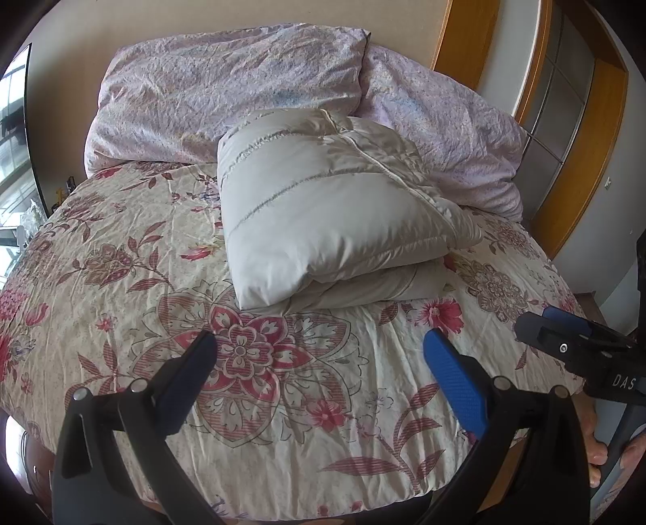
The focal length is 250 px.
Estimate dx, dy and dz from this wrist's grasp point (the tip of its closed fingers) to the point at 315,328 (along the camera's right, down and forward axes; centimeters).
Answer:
(-0.5, 2.5, 9.6)

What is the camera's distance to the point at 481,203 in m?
0.52

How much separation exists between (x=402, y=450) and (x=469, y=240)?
0.25 m

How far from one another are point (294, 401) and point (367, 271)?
0.397 ft

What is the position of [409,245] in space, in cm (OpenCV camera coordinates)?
(7.6, -1.6, 20.6)

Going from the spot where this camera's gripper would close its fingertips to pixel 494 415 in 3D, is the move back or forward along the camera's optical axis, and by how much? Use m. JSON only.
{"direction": "back", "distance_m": 0.081}

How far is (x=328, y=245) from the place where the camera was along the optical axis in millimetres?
181

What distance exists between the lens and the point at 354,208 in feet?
0.65

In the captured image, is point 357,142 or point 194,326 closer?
point 194,326

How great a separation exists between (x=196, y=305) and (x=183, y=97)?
445mm

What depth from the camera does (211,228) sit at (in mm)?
297

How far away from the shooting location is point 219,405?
15.6 cm

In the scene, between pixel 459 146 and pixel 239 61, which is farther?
pixel 459 146

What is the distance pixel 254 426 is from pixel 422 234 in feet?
0.70

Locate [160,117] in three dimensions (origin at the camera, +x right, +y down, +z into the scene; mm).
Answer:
(-329, -298, 360)

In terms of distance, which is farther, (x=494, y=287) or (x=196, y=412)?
(x=494, y=287)

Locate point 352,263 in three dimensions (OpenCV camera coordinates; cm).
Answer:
(2.3, -0.1, 18.8)

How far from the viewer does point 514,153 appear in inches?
20.80

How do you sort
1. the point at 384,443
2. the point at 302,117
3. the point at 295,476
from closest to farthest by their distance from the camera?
the point at 295,476 < the point at 384,443 < the point at 302,117

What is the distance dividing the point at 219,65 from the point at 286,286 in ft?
1.57

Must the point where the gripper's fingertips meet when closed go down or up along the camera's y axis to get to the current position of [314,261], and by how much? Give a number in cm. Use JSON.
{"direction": "up", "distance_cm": 3.7}

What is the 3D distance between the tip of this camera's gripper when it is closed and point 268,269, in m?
0.07

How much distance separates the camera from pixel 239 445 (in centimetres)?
13.7

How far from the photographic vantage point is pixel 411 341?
0.23 meters

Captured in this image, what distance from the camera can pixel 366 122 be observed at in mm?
330

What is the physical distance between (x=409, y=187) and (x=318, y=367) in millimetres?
207

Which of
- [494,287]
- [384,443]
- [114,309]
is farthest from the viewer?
[494,287]
